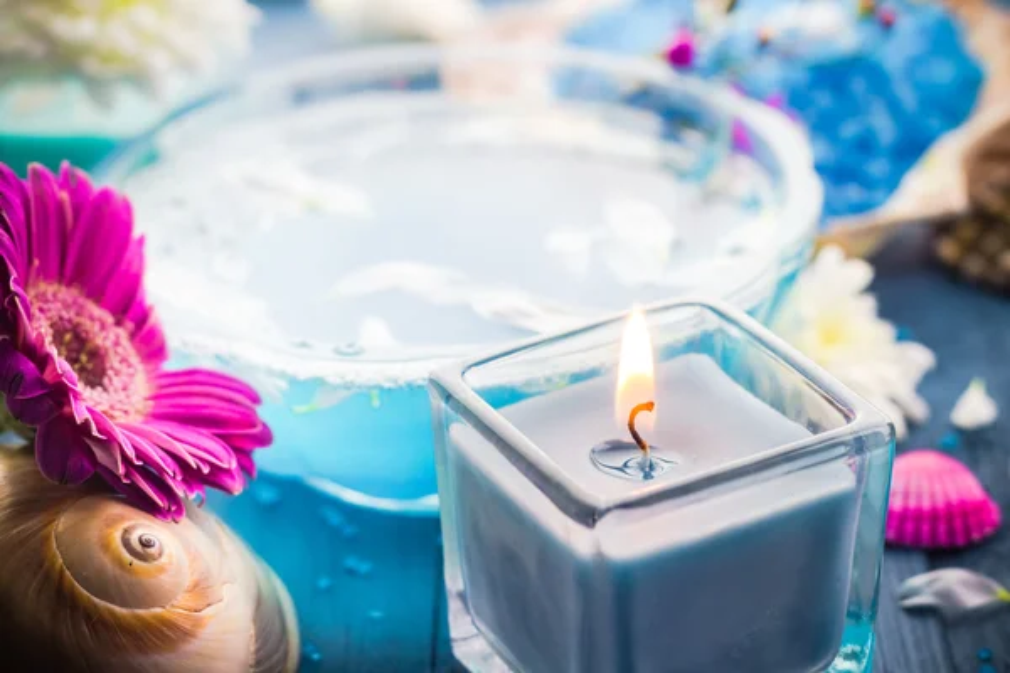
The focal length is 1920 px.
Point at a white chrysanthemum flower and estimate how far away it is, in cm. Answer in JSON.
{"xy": [855, 337], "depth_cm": 44.3}
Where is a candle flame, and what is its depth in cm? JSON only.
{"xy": [635, 372], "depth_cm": 33.3}
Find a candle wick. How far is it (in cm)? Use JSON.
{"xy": [635, 431], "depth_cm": 32.6}
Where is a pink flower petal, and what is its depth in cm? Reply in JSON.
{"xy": [206, 381], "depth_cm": 36.8}
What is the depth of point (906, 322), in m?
0.485
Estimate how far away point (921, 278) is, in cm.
50.5
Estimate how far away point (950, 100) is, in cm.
55.5
